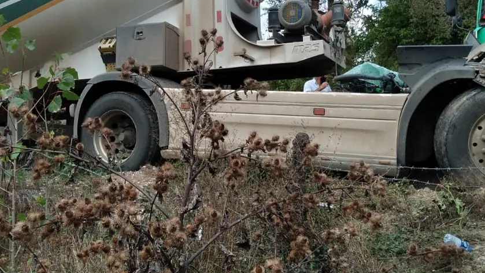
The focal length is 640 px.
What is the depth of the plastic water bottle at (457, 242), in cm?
375.2
